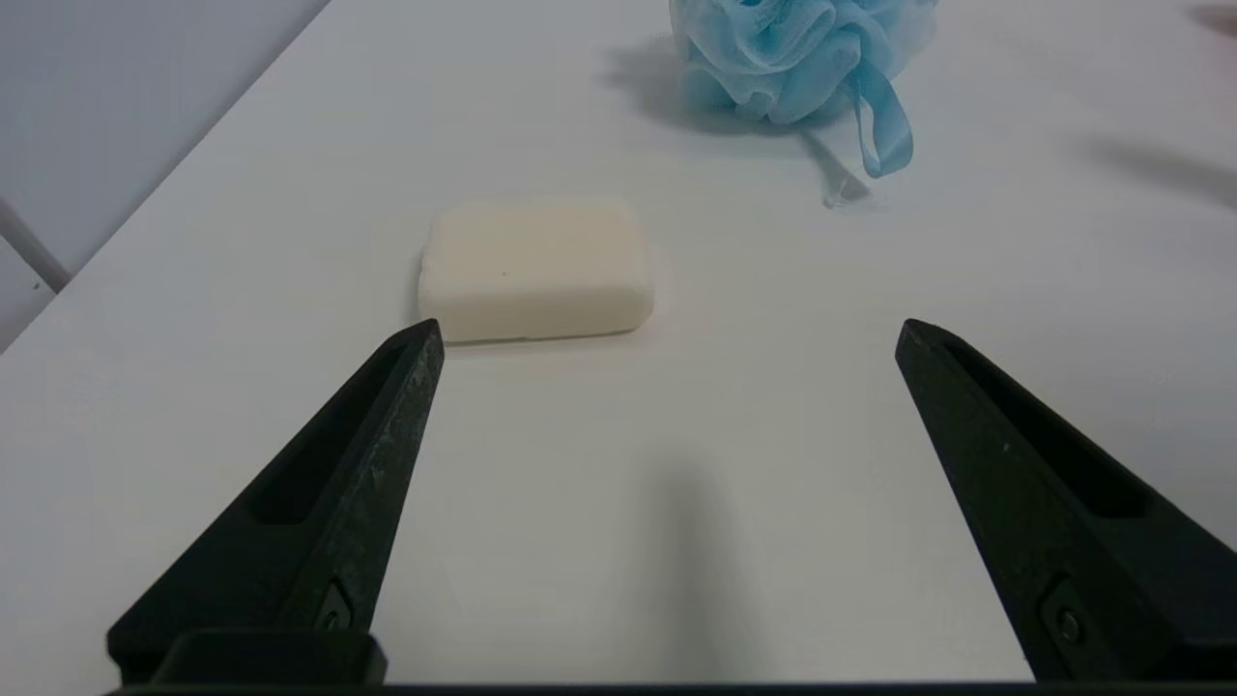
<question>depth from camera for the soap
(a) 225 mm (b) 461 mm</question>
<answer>a</answer>
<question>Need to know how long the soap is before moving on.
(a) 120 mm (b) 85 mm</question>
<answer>b</answer>
